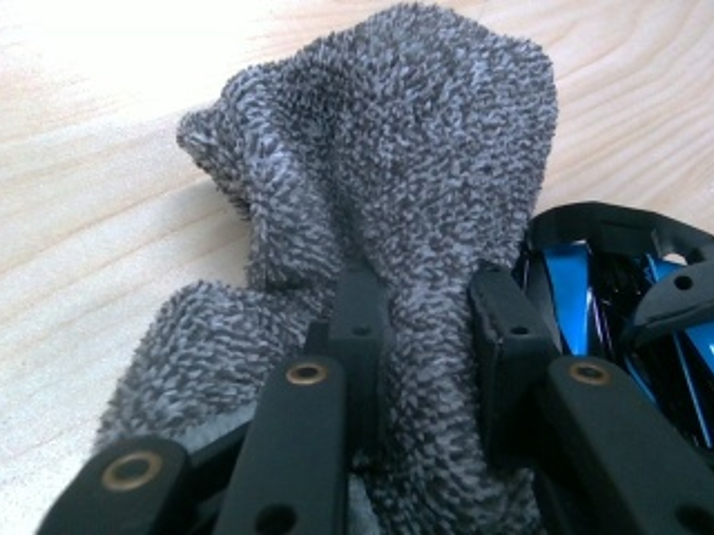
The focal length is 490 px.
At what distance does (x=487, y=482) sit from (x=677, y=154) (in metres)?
0.188

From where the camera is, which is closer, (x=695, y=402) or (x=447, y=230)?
(x=447, y=230)

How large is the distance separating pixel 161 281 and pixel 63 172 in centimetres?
3.9

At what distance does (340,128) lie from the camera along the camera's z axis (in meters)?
0.087

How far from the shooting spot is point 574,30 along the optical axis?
21.7 centimetres

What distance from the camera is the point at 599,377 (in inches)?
2.36

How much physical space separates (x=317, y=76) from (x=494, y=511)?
77mm

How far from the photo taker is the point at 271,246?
0.285 feet

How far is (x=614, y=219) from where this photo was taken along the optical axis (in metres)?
0.123

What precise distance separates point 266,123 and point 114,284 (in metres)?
0.056

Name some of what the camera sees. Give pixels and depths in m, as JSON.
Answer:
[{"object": "grey terry cloth", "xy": [391, 177], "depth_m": 0.081}]

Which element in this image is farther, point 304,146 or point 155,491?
point 304,146

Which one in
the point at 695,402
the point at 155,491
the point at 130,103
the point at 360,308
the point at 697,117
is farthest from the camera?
the point at 697,117

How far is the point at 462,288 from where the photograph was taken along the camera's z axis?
0.254ft

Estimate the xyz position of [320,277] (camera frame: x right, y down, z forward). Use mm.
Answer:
(-7, 2, 88)

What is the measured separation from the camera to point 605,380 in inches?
2.32

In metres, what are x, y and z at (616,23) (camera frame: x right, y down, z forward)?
(0.127, -0.119, 0.230)

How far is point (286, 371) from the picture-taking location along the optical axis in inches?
2.48
